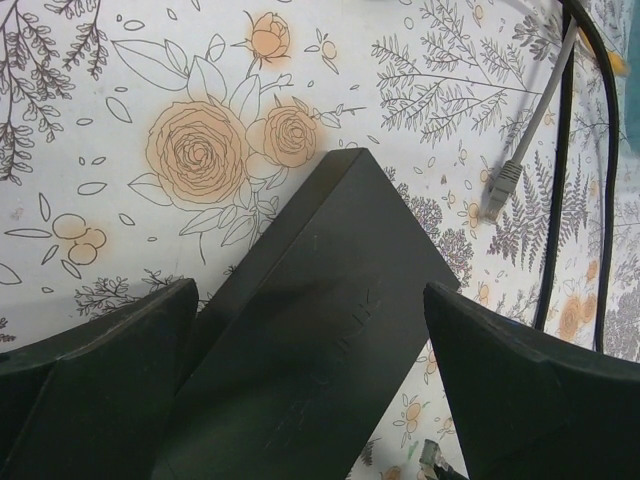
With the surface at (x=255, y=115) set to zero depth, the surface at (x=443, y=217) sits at 7.6 cm.
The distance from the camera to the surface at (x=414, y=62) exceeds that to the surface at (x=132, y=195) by 6.8 cm.
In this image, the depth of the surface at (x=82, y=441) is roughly 7.8 cm.
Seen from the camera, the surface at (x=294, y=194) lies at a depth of 17.3 cm.
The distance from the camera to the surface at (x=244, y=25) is 15.1 cm.
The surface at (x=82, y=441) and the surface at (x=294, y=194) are 11.9 cm apart.
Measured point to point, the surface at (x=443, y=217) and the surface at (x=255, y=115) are 13.2 cm apart.
